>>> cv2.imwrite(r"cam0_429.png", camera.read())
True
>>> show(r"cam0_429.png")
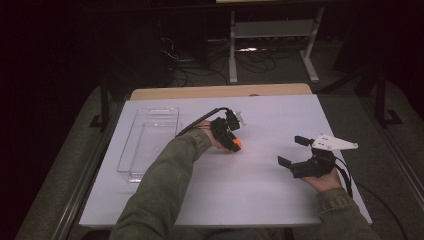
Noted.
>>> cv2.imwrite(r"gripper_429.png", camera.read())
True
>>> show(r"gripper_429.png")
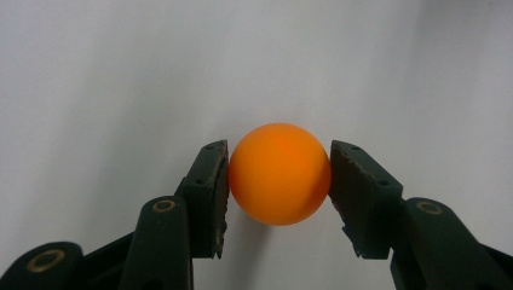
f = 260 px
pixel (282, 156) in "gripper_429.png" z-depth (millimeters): 74
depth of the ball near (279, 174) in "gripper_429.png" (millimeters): 73
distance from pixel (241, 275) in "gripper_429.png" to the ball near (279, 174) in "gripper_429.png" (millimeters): 87
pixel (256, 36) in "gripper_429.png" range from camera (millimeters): 155
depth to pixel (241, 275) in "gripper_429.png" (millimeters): 135
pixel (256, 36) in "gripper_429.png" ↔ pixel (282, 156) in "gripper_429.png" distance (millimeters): 105
